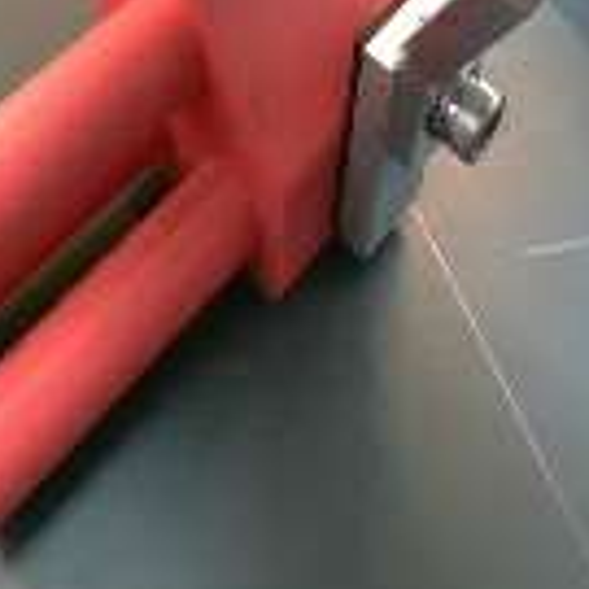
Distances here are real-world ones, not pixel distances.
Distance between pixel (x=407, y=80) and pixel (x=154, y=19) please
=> 4.4 centimetres.
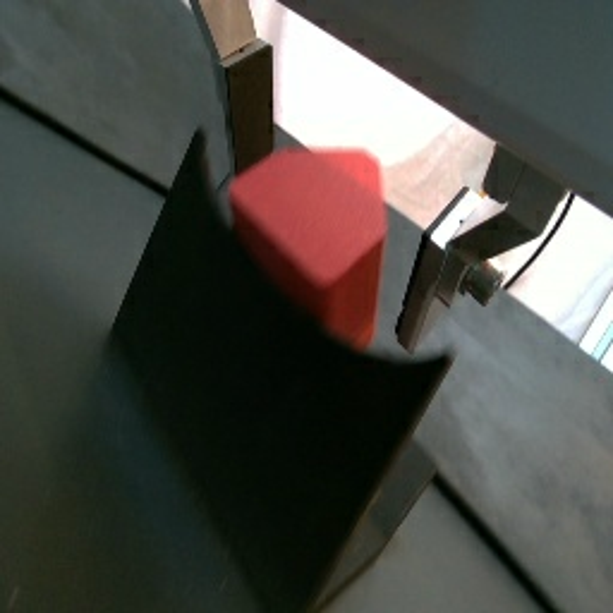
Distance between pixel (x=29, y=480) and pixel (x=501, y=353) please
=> 37.6 centimetres.
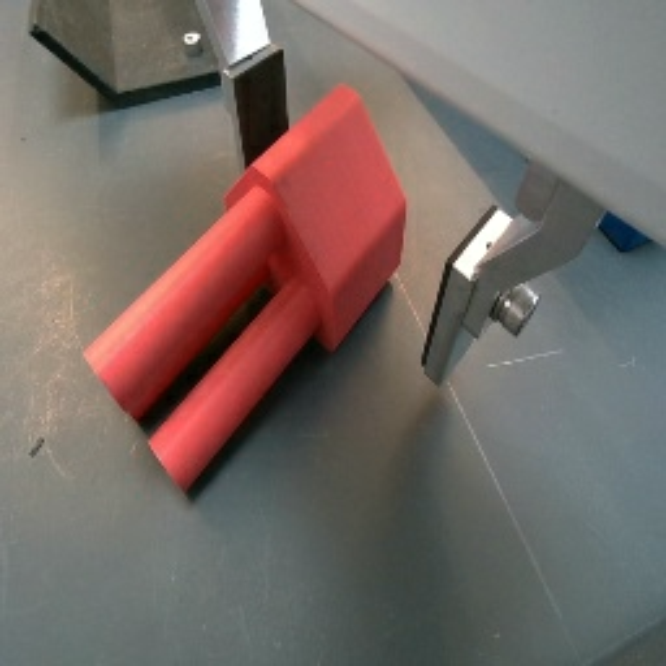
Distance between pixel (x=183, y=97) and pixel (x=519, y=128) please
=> 21.0 centimetres.
